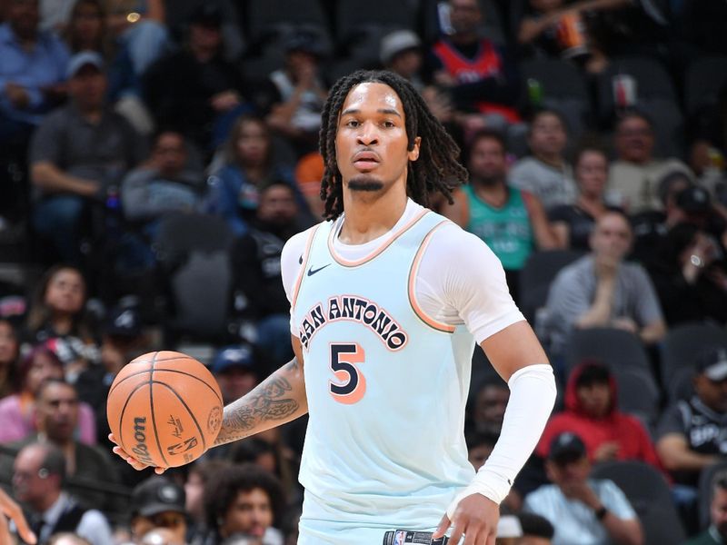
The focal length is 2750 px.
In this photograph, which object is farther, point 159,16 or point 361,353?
point 159,16

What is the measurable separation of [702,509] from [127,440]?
26.4 feet

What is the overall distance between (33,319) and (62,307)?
28cm

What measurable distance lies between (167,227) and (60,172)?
89 centimetres

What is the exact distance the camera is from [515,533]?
12719 mm

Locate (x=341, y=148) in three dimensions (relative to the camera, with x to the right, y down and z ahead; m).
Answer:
(-0.06, -0.34, 7.64)

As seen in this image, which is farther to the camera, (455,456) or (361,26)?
(361,26)

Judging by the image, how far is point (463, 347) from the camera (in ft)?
24.3

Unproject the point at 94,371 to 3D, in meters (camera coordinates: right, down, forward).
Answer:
(-1.58, 0.59, 16.23)

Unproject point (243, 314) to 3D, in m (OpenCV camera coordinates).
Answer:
(-0.77, 0.27, 17.62)

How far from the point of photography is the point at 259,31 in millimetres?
22766

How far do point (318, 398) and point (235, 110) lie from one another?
13.1m

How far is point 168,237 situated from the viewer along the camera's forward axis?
1831cm

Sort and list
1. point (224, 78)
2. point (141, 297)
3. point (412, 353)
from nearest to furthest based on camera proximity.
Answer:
1. point (412, 353)
2. point (141, 297)
3. point (224, 78)

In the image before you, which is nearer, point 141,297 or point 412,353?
point 412,353

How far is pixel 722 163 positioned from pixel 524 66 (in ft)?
6.11

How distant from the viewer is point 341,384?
7.36 metres

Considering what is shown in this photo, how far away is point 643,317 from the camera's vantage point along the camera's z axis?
18266 mm

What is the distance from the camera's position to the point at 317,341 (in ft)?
24.5

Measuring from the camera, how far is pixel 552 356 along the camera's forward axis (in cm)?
1745

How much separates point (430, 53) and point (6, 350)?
6.78 metres

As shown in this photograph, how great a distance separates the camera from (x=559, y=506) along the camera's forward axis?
14617mm

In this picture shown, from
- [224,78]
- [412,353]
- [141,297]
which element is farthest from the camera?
[224,78]
